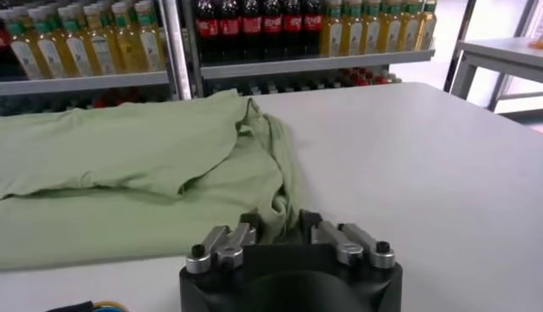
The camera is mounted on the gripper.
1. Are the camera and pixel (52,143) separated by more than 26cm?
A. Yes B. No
A
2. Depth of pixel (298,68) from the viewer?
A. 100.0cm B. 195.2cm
A
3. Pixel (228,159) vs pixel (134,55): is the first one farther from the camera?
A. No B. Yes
A
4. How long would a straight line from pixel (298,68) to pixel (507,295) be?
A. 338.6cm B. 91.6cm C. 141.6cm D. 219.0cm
B
